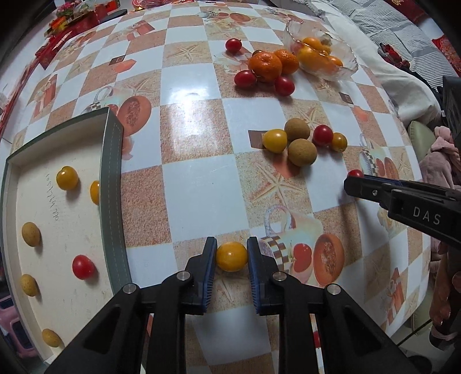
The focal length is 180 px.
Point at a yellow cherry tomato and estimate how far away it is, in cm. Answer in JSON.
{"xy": [232, 256], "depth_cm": 10.7}
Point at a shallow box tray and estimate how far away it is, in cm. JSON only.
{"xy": [111, 161], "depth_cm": 11.5}
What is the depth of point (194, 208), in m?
0.139
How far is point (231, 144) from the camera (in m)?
0.154
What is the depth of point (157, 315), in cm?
4.9
